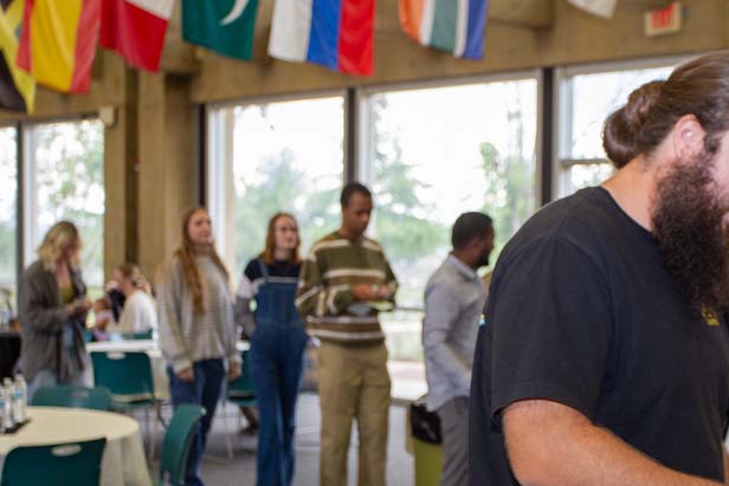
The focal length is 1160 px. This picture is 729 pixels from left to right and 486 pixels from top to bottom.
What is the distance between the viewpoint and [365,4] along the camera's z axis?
26.5 ft

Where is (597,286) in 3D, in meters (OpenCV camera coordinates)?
(0.35, 0.07, 1.72)

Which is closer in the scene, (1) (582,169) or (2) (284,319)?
(2) (284,319)

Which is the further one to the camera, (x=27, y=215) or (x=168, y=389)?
(x=27, y=215)

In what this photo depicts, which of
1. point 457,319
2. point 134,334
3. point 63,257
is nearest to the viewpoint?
point 457,319

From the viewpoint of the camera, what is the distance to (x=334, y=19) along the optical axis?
26.2 ft

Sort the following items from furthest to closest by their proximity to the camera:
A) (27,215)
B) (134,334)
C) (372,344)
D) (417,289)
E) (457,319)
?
(27,215) > (417,289) > (134,334) > (372,344) > (457,319)

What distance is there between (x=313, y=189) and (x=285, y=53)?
19.0ft

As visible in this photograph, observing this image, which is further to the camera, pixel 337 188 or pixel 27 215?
pixel 27 215

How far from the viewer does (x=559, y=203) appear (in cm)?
185

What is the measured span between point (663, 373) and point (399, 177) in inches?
423

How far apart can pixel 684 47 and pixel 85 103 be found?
8683 millimetres

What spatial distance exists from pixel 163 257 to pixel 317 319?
8.03 meters

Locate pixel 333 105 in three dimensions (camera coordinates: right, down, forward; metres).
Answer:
(-0.34, -1.53, 13.14)

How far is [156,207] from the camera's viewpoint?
1435cm

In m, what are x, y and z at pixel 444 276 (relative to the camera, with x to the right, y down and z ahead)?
(0.38, 0.16, 5.52)

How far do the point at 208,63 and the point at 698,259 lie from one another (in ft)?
42.0

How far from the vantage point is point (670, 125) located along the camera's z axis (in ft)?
5.98

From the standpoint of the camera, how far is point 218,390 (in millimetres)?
7430

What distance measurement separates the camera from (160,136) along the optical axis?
14346 mm

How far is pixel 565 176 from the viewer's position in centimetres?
1052

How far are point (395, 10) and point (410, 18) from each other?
2511mm

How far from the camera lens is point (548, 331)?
1.67m
